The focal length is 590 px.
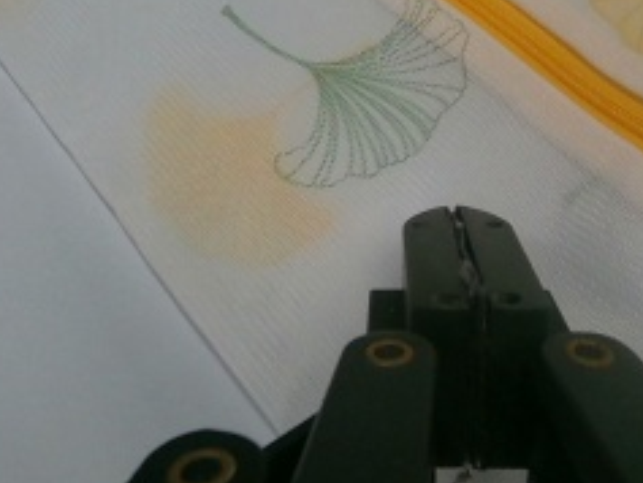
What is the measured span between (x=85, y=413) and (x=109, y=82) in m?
0.076

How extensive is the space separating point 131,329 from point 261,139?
4.8 cm

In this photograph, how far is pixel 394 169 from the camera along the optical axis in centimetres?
12.2

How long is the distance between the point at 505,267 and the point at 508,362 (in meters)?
0.014

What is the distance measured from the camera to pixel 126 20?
15.4 centimetres

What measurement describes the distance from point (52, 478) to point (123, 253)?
0.145 feet

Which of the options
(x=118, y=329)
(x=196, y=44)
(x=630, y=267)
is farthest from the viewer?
(x=196, y=44)

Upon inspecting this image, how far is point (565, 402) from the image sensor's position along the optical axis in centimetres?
6.1

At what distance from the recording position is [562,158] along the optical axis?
11.3 centimetres

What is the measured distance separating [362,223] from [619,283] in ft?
0.166

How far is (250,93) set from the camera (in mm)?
137

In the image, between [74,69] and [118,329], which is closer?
[118,329]

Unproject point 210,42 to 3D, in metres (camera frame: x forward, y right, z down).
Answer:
(0.145, -0.026, -0.048)

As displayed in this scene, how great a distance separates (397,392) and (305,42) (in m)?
0.098

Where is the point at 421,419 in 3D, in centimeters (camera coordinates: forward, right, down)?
(6.0, 1.0, 1.8)

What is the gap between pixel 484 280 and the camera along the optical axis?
7.9cm

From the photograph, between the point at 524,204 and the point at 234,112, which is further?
the point at 234,112

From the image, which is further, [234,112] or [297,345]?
[234,112]

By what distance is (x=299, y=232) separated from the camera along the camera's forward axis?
122 millimetres

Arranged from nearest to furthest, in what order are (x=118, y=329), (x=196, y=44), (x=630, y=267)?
1. (x=630, y=267)
2. (x=118, y=329)
3. (x=196, y=44)

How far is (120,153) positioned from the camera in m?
0.140

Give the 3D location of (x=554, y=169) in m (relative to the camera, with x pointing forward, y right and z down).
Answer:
(0.113, 0.047, -0.014)

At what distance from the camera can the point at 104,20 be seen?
0.512 feet
